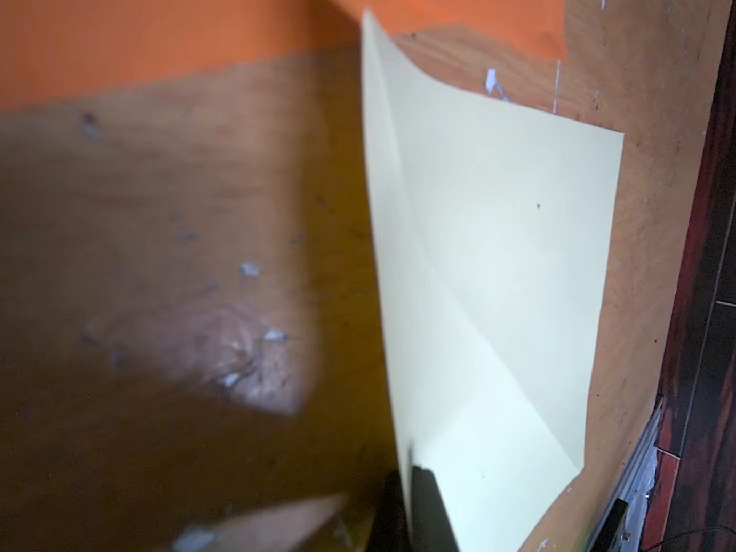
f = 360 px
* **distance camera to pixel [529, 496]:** 0.164 metres
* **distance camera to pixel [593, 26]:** 0.131 metres
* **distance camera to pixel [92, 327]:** 0.049 metres
